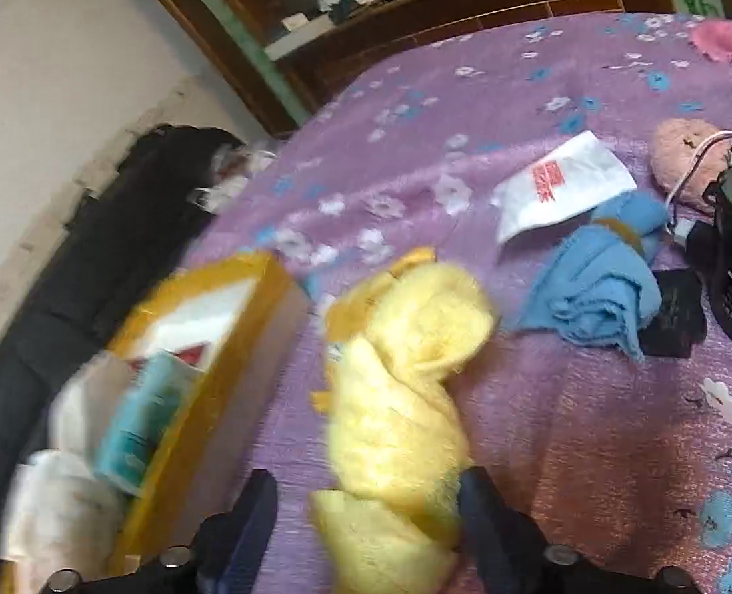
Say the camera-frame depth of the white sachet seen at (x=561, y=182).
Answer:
Around 18.4 centimeters.
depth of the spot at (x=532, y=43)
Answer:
Around 42.3 centimeters.
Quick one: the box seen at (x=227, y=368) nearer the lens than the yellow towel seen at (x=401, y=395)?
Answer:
Nope.
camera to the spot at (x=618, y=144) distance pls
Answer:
Around 22.5 centimeters.
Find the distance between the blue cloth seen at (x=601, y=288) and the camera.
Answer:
Around 13.5 centimeters.
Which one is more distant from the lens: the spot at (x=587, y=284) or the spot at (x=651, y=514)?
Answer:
The spot at (x=587, y=284).
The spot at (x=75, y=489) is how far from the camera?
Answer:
Around 11.9 centimeters.
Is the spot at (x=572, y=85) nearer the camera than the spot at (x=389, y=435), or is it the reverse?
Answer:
The spot at (x=389, y=435).
